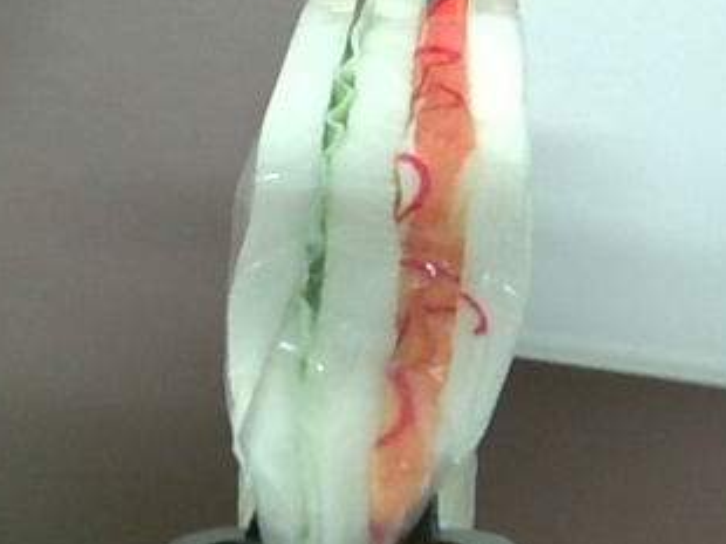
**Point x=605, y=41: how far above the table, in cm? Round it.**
0 cm

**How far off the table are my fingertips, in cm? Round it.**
29 cm

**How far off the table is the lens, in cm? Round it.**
44 cm

